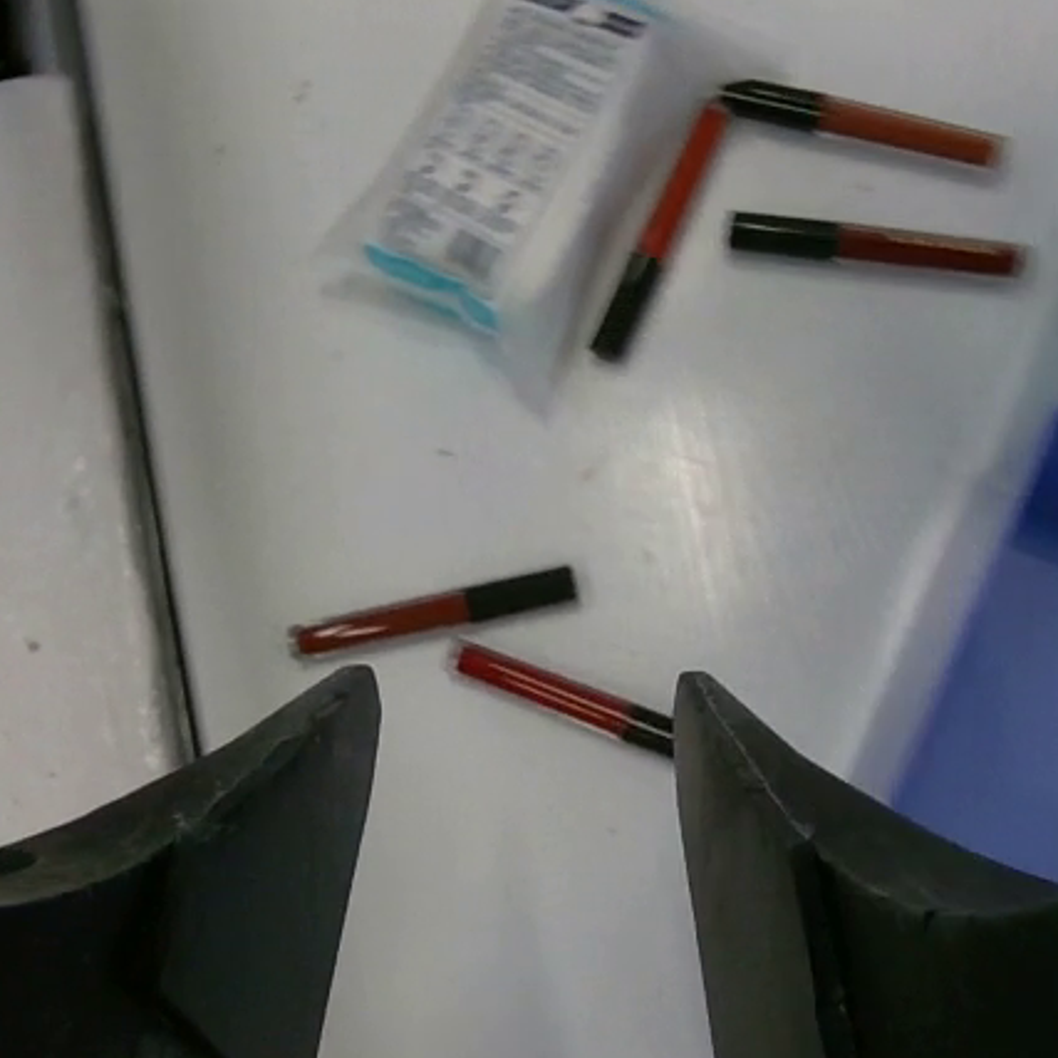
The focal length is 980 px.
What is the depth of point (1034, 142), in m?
0.345
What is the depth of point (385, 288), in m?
0.369
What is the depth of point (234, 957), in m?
0.086
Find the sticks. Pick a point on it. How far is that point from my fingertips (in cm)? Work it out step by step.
Where the fingertips would meet: at (521, 693), depth: about 14.9 cm
Sticks: at (434, 615), depth: about 33.9 cm
Forward = object depth - fingertip depth = 33.9 - 14.9 = 19.0 cm
Right of the fingertips: about -3.8 cm
Down from the fingertips: about -0.2 cm
Distance = sqrt(forward^2 + right^2 + down^2) = sqrt(19.0^2 + (-3.8)^2 + (-0.2)^2) = 19.4 cm
